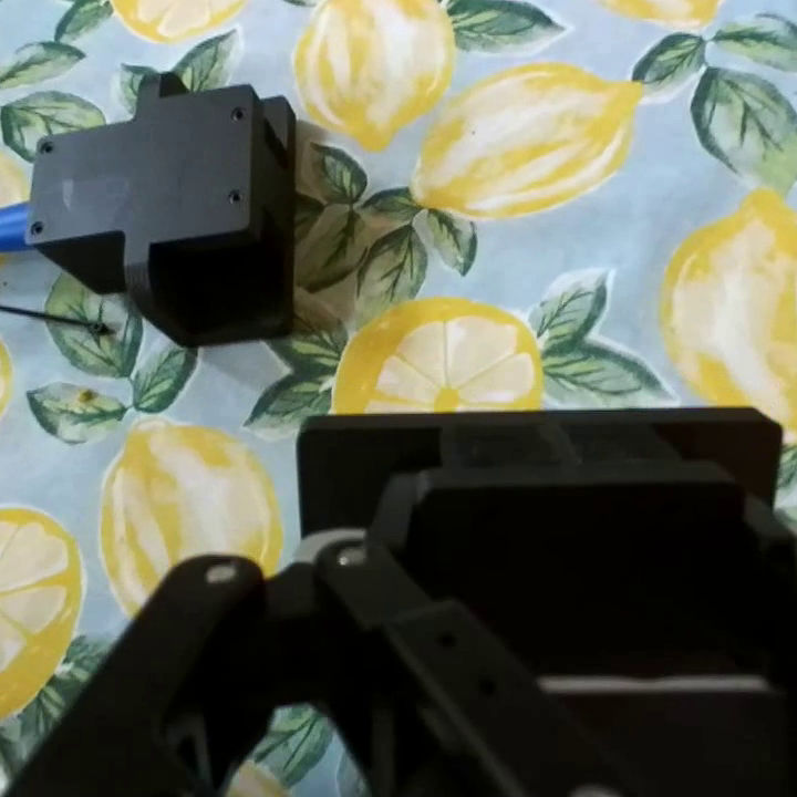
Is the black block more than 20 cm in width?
no

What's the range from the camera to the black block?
approx. 28.7 cm

